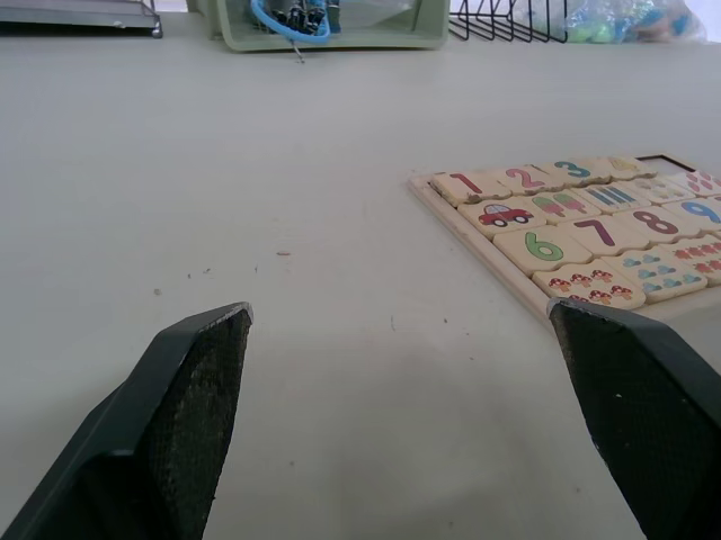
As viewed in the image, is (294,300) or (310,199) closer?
(294,300)

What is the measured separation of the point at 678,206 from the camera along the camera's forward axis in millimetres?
231

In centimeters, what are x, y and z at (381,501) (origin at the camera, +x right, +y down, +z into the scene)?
(0.5, 5.5, 10.4)

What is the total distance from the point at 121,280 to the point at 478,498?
13.3 cm

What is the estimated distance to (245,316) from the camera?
9.2cm

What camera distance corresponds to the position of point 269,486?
4.10 inches

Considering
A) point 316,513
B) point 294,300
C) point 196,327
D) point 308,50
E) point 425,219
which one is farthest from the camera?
point 308,50

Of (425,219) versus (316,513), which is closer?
(316,513)

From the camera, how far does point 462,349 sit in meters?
0.144

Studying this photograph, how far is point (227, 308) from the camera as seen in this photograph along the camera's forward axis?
0.290 ft

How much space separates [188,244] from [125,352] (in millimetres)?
56

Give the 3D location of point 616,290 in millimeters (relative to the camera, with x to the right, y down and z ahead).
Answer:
(99, 9, 169)

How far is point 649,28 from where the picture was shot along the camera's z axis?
65.0 centimetres

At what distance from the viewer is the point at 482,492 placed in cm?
10.8

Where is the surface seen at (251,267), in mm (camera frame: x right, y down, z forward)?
(-41, 0, 168)

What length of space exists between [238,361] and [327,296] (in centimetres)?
7.1

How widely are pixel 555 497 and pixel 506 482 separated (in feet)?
0.040

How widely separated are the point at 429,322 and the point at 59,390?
111 mm

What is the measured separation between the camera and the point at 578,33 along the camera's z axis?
62.1cm

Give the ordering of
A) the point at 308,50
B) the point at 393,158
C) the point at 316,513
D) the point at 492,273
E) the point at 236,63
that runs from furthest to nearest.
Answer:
the point at 308,50 → the point at 236,63 → the point at 393,158 → the point at 492,273 → the point at 316,513

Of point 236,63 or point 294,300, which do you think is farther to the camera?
point 236,63

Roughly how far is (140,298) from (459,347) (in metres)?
0.108

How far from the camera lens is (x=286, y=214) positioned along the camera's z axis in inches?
7.85
